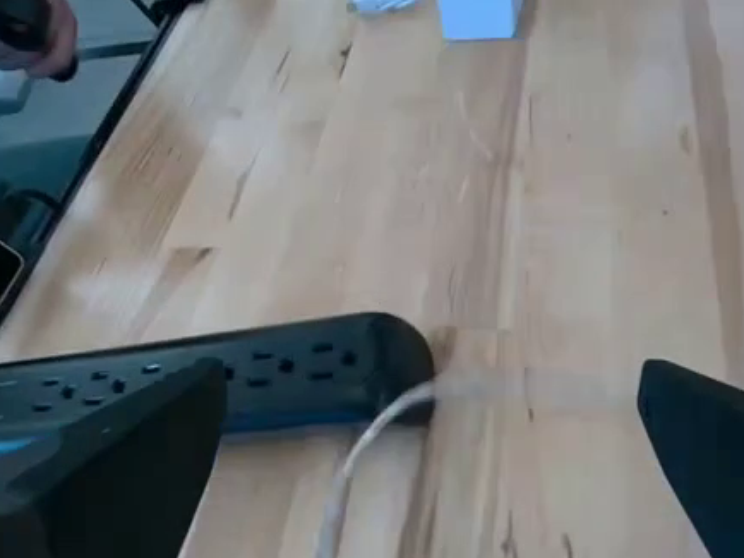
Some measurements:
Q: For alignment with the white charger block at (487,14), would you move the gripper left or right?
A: right
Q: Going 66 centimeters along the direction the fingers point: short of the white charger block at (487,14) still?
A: no
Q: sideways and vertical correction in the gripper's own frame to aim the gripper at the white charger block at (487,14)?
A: right: 5.5 centimeters / up: 9.5 centimeters
